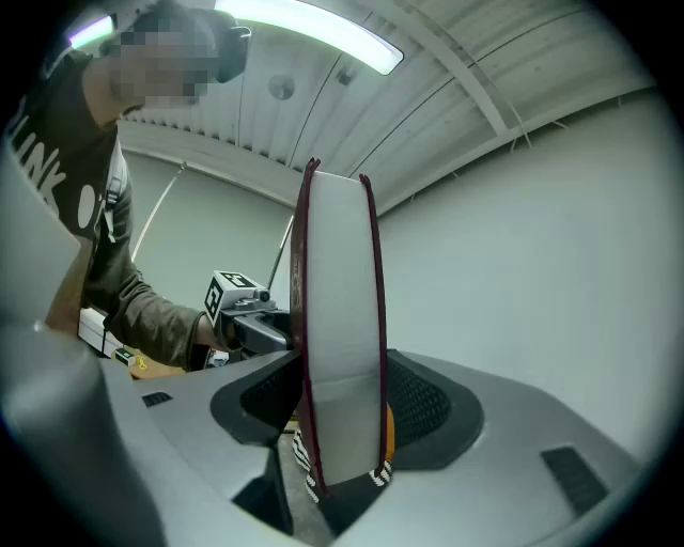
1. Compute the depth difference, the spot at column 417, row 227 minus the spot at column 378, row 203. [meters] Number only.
-0.43
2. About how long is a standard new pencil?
About 19 cm (7.5 inches)
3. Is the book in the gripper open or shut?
Shut
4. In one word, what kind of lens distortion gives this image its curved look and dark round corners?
Fisheye
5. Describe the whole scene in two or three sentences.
A thick book with a dark red cover is held upright between the dark jaws of a gripper, with its page edges facing the camera. On the left, a person in a dark printed top and a cap or headgear, with a blurred face, reaches toward a device bearing a black-and-white marker cube. Behind them are pale walls and a ribbed white ceiling with bright strip lights.
